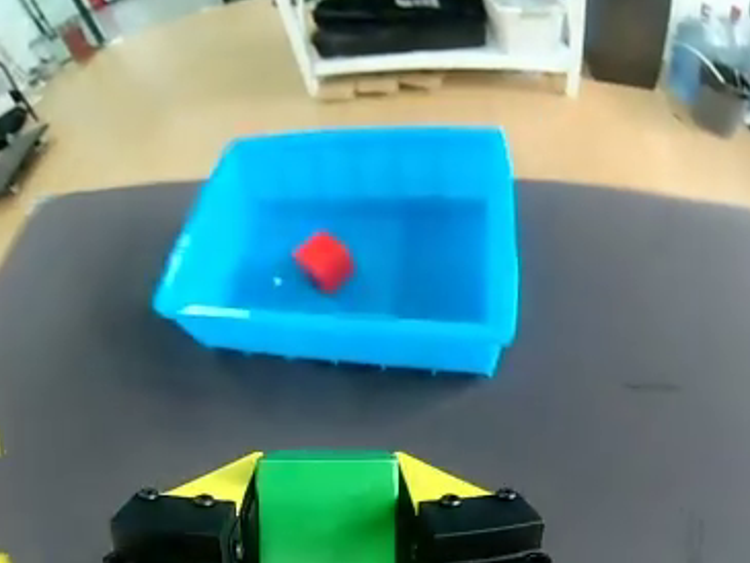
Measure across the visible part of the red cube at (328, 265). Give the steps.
Real size ≈ 4.2 cm
Edges: (305, 241), (345, 282)
Apparent size = √((345 - 305)² + (282 - 241)²) = 57 px
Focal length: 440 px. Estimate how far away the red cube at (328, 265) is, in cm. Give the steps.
Distance = focal length × real size / apparent size = 440 × 4.2 / 57 = 32.4 cm
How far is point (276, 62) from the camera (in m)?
1.97
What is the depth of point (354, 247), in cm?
34.7
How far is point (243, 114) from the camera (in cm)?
178.1
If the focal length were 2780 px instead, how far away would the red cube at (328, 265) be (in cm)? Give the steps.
Distance = focal length × real size / apparent size = 2780 × 4.2 / 57 = 204.8 cm
